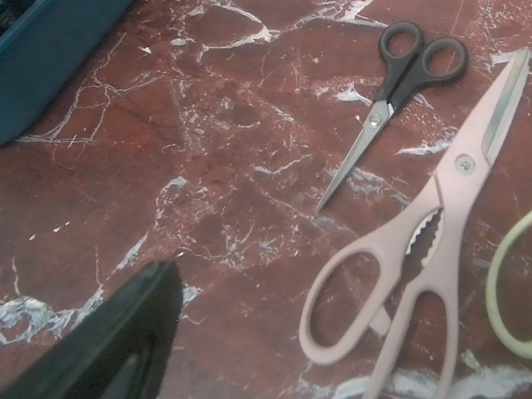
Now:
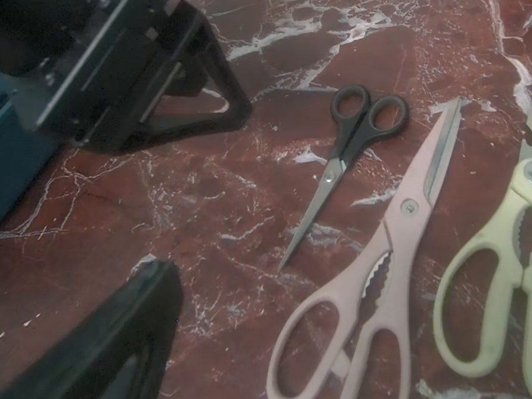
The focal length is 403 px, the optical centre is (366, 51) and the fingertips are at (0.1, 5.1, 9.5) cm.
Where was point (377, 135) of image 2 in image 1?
[430, 80]
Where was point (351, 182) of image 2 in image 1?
[398, 128]
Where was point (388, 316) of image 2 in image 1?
[436, 278]
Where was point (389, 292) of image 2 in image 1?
[438, 252]
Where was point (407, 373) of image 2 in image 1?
[454, 341]
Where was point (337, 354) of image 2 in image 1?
[377, 310]
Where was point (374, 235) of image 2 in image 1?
[423, 189]
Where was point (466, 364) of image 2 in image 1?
[521, 342]
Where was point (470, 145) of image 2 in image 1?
out of view
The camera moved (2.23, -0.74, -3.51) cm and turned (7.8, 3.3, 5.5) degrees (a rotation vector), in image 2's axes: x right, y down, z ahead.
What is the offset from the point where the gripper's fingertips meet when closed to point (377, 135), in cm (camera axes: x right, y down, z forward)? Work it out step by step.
Same point in image 1: (430, 80)
Lens distortion: small
Without the rotation = (430, 80) rotated by (-7.8, -3.3, -5.5) degrees = (412, 130)
Disparity in x = 412 - 377 = 35 px
Pixels from centre = 412 - 366 = 46 px
Depth = (focal length * move right - pixels from centre * move ahead) / disparity = (403 * 2.23 - 46 * (-3.51)) / 35 = (898.69 - (-161.46)) / 35 = 1060.15 / 35 = 30.3 cm
Right of the camera ~ 0.9 cm
Down from the camera ~ 5.9 cm
Offset = (right, down, depth) - fingertips = (0.9, 5.9, 30.3) - (0.1, 5.1, 9.5) = (0.8, 0.8, 20.8) cm
Between the fingers? no
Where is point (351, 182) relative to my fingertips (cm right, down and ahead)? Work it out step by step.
Same point in image 1: (398, 128)
Lens distortion: small
Without the rotation = (398, 128) rotated by (-7.8, -3.3, -5.5) degrees = (386, 184)
Disparity in x = 386 - 351 = 35 px
Pixels from centre = 386 - 366 = 20 px
Depth = (focal length * move right - pixels from centre * move ahead) / disparity = (403 * 2.23 - 20 * (-3.51)) / 35 = (898.69 - (-70.2)) / 35 = 968.89 / 35 = 27.7 cm
Right of the camera ~ -1.0 cm
Down from the camera ~ 8.4 cm
Offset = (right, down, depth) - fingertips = (-1.0, 8.4, 27.7) - (0.1, 5.1, 9.5) = (-1.1, 3.3, 18.2) cm
Between the fingers? no
